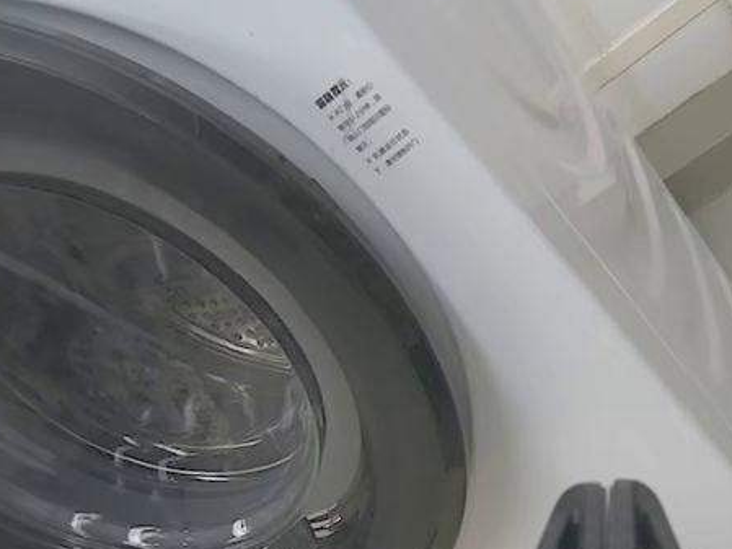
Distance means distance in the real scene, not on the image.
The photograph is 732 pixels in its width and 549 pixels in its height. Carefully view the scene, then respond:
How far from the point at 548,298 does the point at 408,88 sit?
0.412ft

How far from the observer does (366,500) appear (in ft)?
1.55

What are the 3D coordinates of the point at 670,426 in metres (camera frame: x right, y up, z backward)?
(0.175, -0.088, -0.439)

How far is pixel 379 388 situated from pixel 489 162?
0.13m

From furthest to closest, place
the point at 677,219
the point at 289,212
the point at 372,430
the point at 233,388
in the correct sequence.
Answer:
the point at 677,219, the point at 233,388, the point at 372,430, the point at 289,212

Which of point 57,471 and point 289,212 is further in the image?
point 57,471

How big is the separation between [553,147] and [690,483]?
227 millimetres

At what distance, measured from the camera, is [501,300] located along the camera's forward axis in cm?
42.3

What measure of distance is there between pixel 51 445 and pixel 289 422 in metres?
0.18

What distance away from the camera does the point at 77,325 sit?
1.709ft

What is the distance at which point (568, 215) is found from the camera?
17.49 inches

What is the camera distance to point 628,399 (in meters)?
0.43

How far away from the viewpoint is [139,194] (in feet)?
1.33

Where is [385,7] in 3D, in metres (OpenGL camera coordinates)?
(0.011, 0.124, -0.400)

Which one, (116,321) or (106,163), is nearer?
(106,163)

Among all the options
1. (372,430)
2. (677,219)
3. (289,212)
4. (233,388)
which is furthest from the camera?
(677,219)

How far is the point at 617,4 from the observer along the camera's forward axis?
3.577 feet

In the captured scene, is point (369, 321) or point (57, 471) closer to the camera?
point (369, 321)

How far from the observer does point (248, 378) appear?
51.4 centimetres

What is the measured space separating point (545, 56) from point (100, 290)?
340 mm

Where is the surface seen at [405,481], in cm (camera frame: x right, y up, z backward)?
(2.0, -11.6, -44.9)

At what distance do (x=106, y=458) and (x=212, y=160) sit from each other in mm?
295

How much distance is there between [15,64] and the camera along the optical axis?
376mm
